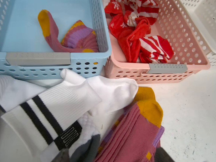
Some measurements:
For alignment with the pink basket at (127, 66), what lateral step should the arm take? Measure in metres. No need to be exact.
Right: 0.03 metres.
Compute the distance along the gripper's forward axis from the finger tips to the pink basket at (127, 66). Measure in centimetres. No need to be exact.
13 centimetres.
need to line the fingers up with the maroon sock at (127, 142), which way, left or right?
Right.
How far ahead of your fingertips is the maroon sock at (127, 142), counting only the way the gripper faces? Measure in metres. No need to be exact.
0.08 metres.
